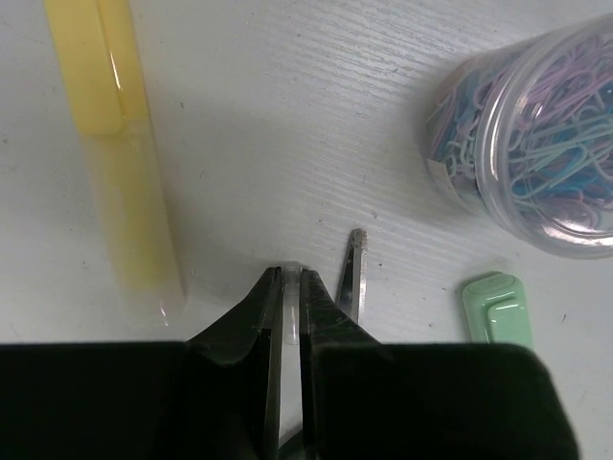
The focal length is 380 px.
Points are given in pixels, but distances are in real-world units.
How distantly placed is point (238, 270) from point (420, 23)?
0.11m

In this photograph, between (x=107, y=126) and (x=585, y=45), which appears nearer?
(x=585, y=45)

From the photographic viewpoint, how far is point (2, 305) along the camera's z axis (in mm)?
148

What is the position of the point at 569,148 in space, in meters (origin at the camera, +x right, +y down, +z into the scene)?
(0.067, -0.022, 0.096)

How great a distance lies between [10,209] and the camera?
0.449 feet

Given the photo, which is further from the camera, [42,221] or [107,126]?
[42,221]

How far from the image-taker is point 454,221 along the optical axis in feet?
0.48

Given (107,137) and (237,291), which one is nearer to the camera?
(107,137)

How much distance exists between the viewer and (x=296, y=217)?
0.14m

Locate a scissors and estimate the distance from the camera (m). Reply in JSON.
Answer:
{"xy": [355, 274], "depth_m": 0.151}

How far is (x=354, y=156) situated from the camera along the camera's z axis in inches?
5.40

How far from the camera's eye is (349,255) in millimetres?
148

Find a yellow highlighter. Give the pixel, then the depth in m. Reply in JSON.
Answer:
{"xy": [120, 163], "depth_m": 0.123}

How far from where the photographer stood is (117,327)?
154 mm

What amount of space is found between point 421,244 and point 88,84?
0.417 ft

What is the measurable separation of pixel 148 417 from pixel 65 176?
0.13m

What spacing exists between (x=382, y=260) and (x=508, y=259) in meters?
0.05

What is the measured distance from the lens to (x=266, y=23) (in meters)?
0.12

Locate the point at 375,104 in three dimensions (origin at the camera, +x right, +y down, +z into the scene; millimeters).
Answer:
(24, -46, 132)
